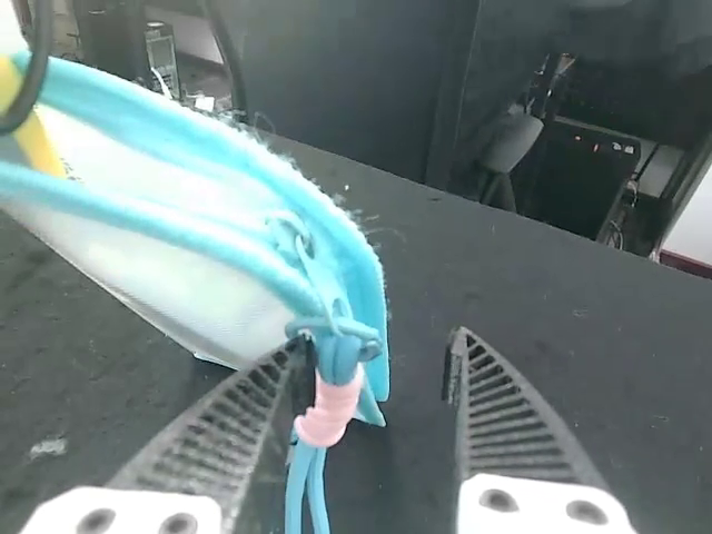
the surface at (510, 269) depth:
376 mm
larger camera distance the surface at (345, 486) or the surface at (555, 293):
the surface at (555, 293)
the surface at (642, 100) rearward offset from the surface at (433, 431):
919 mm
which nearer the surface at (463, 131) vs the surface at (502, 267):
the surface at (502, 267)
